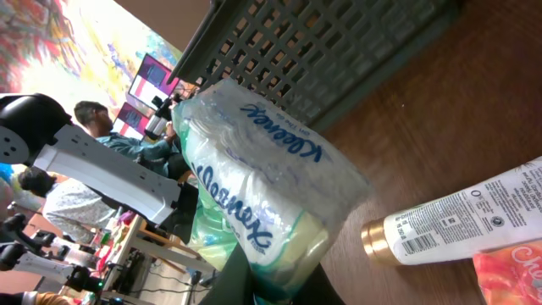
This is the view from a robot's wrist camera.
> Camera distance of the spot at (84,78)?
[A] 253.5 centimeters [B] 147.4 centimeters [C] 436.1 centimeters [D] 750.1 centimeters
A
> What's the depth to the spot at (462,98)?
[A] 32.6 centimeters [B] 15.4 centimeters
A
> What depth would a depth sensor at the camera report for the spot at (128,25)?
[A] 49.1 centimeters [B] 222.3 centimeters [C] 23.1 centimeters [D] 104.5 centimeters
B
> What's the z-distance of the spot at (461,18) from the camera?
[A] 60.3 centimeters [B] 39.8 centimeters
B
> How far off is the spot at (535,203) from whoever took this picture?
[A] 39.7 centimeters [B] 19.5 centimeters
B
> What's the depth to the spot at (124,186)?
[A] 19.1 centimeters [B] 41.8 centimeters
B
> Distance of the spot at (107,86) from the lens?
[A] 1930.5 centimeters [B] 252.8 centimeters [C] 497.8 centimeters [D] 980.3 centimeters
B
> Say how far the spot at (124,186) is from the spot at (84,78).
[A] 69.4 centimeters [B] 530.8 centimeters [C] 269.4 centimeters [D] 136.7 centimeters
C
